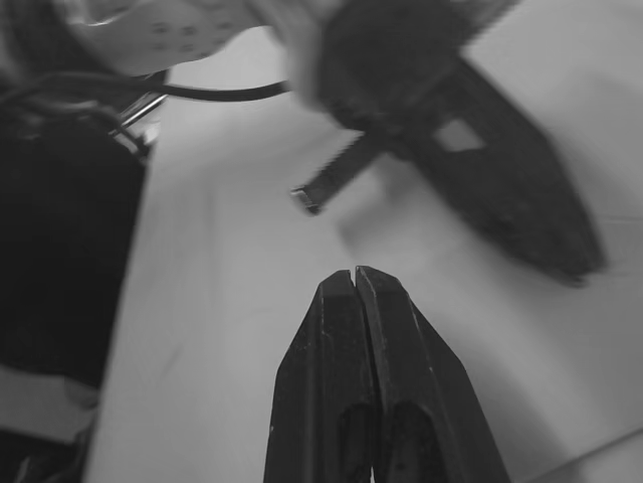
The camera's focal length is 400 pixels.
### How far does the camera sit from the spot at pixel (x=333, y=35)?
~10.8 centimetres

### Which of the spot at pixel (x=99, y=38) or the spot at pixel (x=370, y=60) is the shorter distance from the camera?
the spot at pixel (x=370, y=60)

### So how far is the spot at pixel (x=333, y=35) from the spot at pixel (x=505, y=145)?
~5.9 centimetres

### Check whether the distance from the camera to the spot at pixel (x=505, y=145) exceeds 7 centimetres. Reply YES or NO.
YES

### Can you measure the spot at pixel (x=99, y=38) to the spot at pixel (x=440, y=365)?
~20.8 centimetres

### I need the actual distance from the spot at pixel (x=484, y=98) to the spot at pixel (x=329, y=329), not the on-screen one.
~9.0 centimetres

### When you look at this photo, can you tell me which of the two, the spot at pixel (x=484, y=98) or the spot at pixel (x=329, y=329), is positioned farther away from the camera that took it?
the spot at pixel (x=484, y=98)

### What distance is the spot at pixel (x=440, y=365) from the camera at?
~6.4 centimetres

